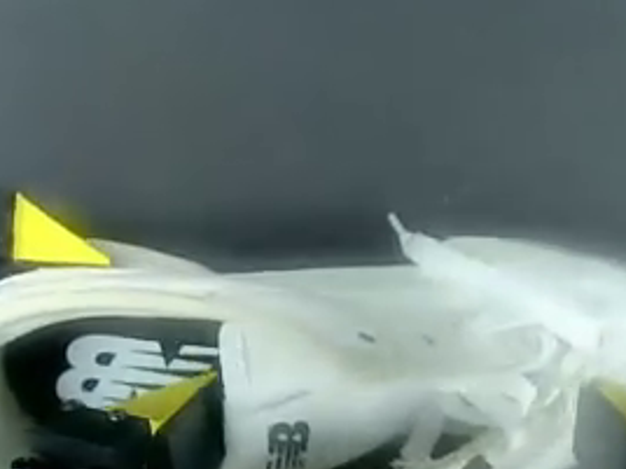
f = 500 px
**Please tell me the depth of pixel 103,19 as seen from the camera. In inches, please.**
approximately 7.7 inches

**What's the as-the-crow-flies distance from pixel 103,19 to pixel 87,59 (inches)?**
approximately 0.8 inches

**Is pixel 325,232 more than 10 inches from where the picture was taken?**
no

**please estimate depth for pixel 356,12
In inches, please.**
approximately 8.2 inches

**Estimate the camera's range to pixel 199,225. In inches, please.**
approximately 7.9 inches

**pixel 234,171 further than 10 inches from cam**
no

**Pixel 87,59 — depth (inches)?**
approximately 7.7 inches

